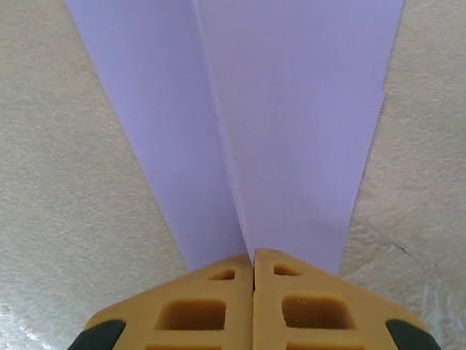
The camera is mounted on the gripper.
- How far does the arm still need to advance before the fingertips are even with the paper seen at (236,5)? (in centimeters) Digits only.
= 6
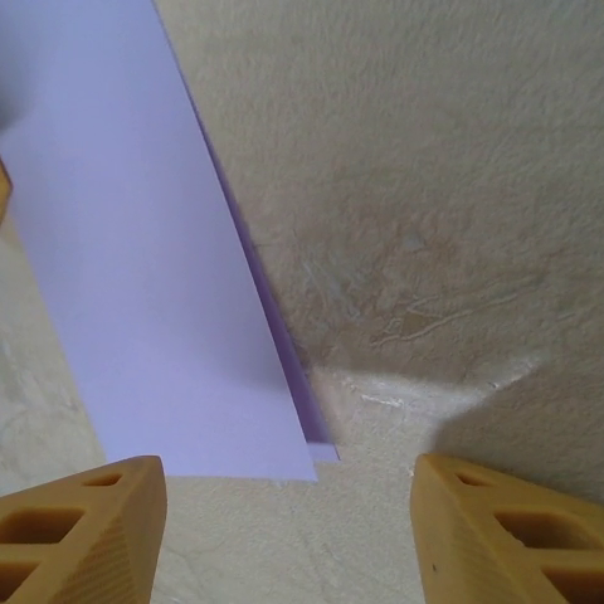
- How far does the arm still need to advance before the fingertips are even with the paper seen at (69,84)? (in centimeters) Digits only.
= 6
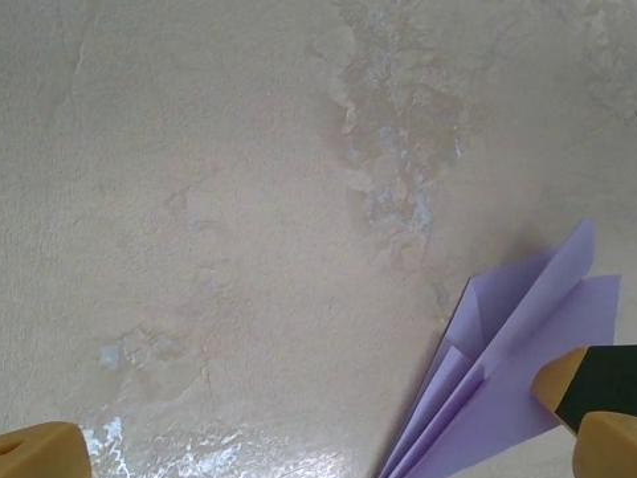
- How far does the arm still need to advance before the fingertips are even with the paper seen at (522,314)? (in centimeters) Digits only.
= 19
